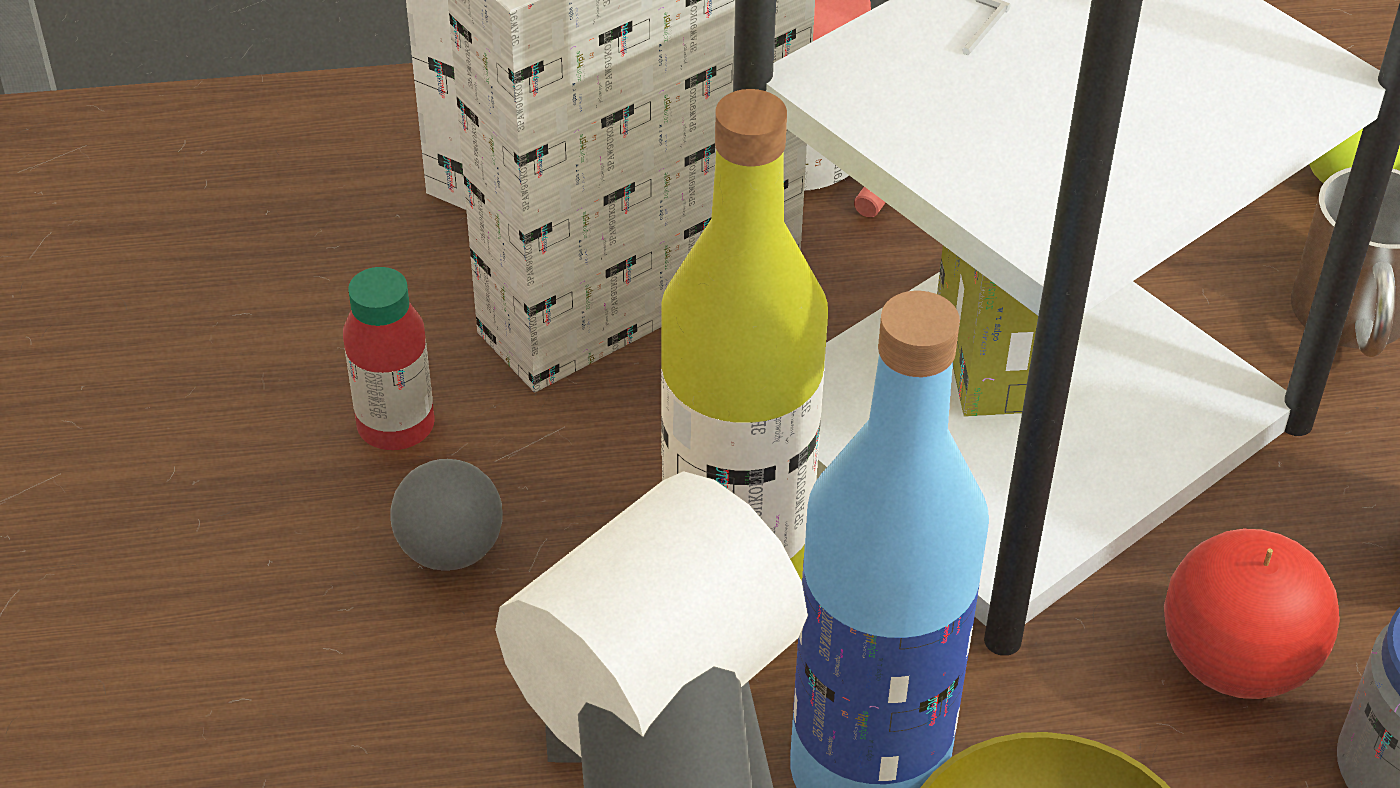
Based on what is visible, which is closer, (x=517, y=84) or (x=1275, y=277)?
(x=517, y=84)

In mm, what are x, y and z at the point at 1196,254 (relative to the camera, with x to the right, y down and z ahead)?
(292, -82, 1323)

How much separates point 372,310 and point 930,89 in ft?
1.003

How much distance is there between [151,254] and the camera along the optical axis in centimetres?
131.4

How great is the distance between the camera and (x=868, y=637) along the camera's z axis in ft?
3.101

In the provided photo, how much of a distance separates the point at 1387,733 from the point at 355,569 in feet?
1.675

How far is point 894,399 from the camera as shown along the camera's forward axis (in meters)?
0.873

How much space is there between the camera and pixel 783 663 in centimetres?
111.8

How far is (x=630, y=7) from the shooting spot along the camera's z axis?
1100 mm

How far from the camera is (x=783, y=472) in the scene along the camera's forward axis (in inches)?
41.65

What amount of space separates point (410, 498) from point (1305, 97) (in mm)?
473

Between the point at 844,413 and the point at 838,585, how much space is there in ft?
0.939

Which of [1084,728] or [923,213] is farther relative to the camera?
[1084,728]

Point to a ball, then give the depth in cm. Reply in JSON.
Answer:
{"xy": [446, 514], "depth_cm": 111.6}

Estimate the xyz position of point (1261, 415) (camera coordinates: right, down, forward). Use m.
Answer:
(0.302, 0.012, 1.211)

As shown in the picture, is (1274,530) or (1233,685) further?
(1274,530)

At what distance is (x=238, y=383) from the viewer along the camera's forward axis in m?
1.244

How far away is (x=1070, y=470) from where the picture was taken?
1183 mm
